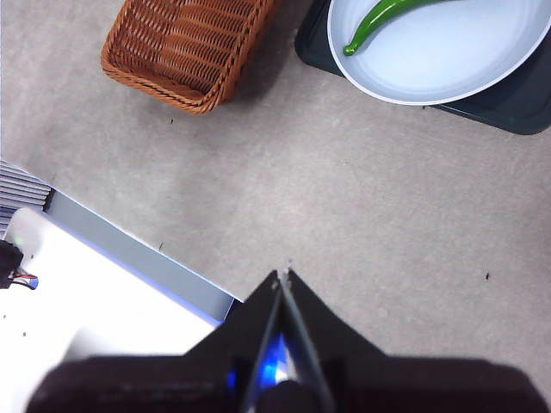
### What distance separates the spot at (320, 232) from the camera? (in millimetres)
395 mm

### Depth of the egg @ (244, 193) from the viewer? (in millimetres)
egg not found

### Depth estimate for the spot at (385, 308), please. (in millimetres)
359 mm

### Next, the distance between the plate @ (448, 60) and the spot at (438, 51). (in millimetres)
14 mm

